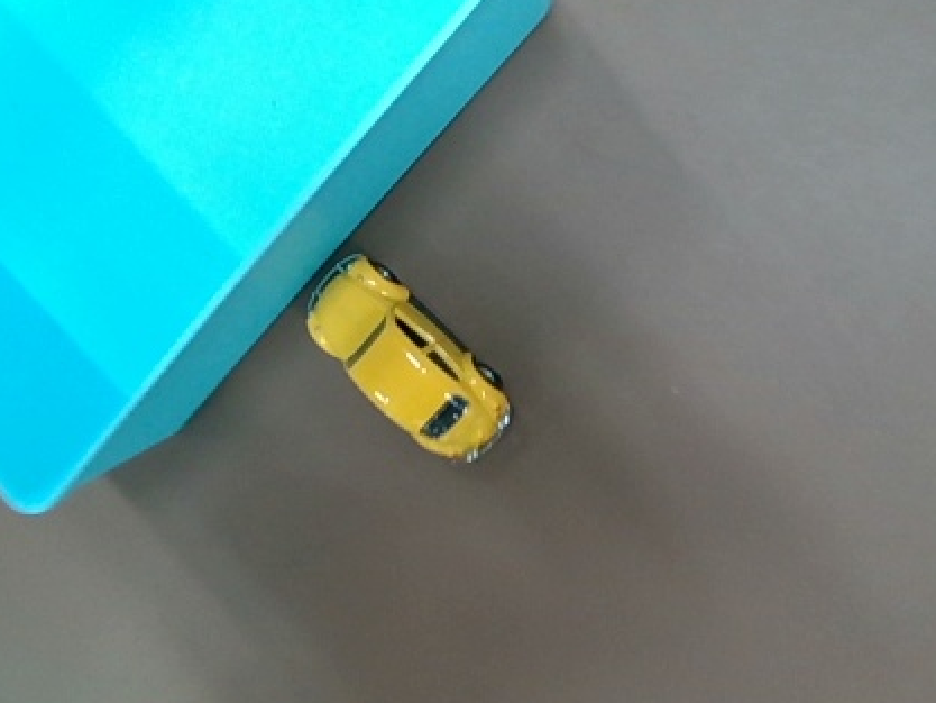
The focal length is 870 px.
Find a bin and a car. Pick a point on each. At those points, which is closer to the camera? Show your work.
Bin: at (135, 131), depth ~ 43.8 cm
Car: at (411, 360), depth ~ 39.3 cm
Comparison: 39.3 < 43.8
Closer to the camera: car
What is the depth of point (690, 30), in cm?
37.3
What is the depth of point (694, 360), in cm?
40.2
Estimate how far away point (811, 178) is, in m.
0.374
